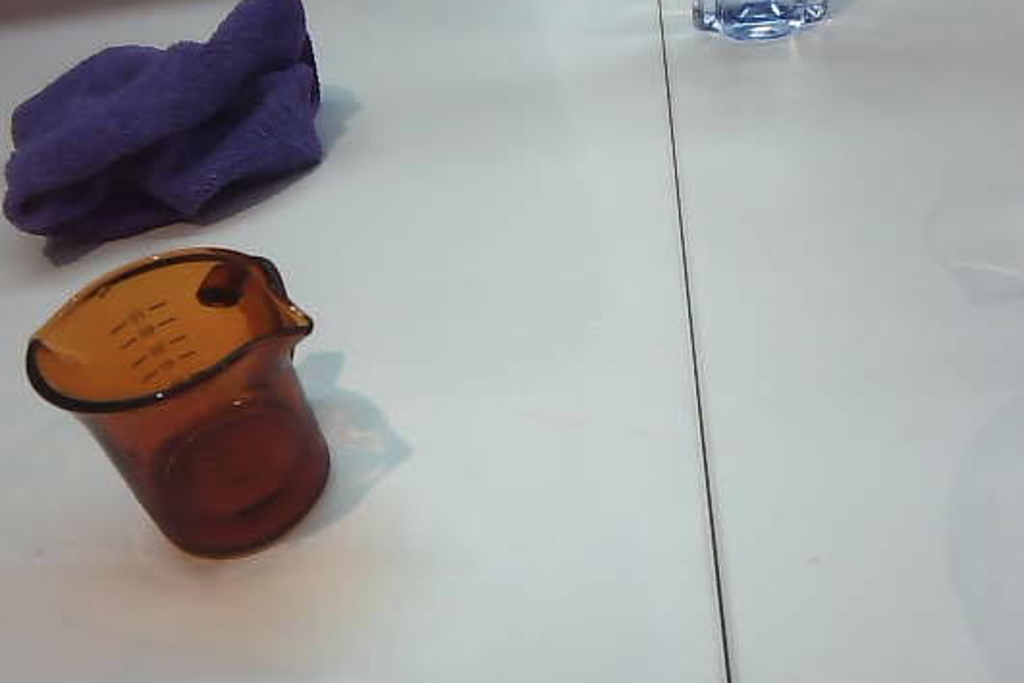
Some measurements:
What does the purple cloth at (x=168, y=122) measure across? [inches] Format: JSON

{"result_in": 5}

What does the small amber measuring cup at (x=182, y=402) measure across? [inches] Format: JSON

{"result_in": 2}

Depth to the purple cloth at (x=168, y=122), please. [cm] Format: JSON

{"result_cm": 34}

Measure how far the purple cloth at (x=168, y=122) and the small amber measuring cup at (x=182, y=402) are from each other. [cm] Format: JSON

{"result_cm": 19}

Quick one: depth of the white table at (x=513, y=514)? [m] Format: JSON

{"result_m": 0.23}

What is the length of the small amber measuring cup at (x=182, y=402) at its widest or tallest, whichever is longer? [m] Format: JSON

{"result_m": 0.08}

